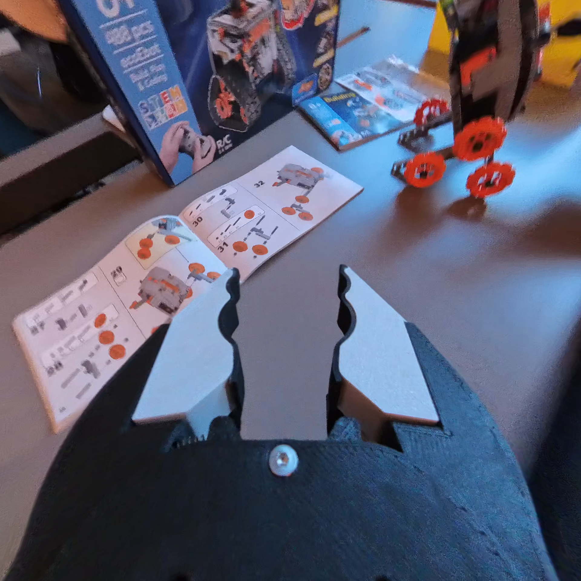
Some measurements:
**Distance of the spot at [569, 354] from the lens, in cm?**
19.0 cm

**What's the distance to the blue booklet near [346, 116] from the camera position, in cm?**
35.4 cm

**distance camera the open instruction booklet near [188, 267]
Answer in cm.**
23.2 cm

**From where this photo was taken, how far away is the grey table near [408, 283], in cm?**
22.9 cm

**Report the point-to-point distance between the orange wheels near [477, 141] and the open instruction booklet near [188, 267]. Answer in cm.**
29.5 cm

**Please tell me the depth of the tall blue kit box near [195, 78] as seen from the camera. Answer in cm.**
25.3 cm

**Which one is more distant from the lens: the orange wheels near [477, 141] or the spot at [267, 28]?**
the spot at [267, 28]

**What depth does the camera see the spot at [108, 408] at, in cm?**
6.4 cm

